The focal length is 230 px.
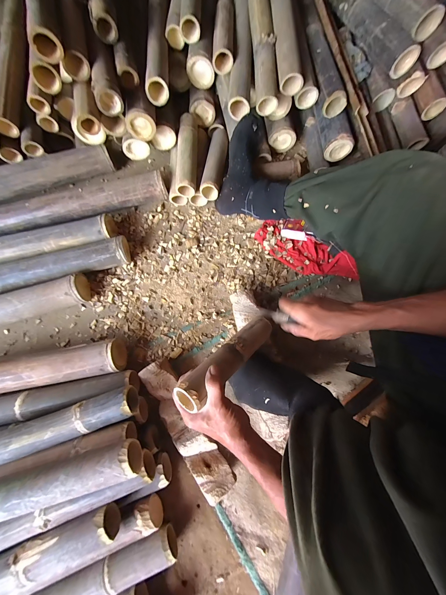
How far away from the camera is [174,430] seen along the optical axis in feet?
1.646

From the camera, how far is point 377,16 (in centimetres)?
56.8

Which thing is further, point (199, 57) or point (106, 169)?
point (106, 169)

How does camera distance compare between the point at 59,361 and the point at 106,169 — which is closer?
the point at 59,361

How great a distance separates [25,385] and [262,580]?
2.101 feet

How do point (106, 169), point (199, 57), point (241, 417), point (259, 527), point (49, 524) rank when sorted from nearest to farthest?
point (241, 417) < point (49, 524) < point (259, 527) < point (199, 57) < point (106, 169)

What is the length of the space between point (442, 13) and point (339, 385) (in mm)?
838

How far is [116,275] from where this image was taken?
0.638m

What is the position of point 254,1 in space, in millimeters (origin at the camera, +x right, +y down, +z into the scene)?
(83, -773, 608)

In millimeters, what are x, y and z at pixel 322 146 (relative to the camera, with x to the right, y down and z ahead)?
(277, -419, 647)

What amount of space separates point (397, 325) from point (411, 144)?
0.536 meters

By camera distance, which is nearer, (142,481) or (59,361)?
(142,481)

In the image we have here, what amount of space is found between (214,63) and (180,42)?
0.113 m

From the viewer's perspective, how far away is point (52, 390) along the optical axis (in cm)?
52.6

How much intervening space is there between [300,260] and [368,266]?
0.553 feet

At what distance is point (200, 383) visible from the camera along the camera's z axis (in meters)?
0.374

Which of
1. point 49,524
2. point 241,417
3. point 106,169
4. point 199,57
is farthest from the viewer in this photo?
point 106,169

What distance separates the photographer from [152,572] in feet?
1.432

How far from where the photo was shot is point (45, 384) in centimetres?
53.1

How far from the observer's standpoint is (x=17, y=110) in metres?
0.602

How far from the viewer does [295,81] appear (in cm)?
55.4

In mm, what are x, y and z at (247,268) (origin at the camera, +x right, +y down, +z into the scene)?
(69, -80, 641)

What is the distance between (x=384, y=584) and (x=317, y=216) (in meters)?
0.522
